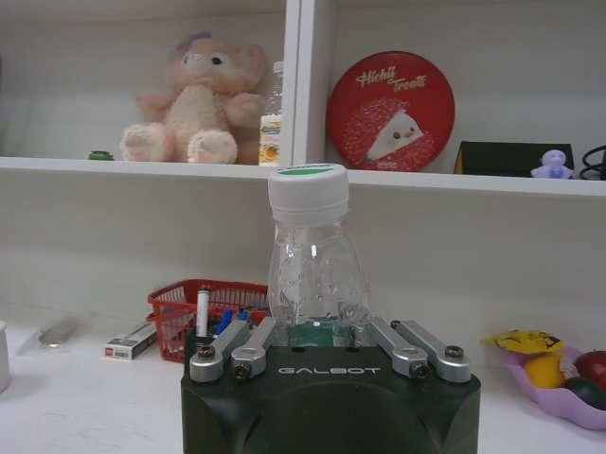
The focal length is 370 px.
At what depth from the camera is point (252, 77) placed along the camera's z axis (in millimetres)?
707

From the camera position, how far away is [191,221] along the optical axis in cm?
81.5

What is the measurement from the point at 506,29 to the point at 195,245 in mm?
738

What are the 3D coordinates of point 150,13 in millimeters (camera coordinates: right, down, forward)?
(-310, -454, 765)

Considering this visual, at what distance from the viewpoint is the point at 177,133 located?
65.5 cm

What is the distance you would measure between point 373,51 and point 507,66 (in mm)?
244

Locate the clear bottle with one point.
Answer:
[312, 260]

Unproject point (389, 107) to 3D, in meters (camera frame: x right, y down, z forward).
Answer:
(0.158, -0.214, 0.641)

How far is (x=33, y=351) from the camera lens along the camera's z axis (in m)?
0.676

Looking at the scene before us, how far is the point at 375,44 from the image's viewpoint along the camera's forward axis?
2.319 feet

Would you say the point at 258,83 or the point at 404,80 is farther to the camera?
the point at 258,83

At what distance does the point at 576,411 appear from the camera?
1.701ft

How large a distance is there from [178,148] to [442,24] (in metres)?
0.536

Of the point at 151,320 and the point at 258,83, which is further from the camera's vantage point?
the point at 258,83

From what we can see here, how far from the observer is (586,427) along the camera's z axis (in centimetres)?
52.7

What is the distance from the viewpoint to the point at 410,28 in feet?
2.270

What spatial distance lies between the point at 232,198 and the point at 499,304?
57.5cm

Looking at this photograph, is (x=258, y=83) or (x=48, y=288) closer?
(x=258, y=83)
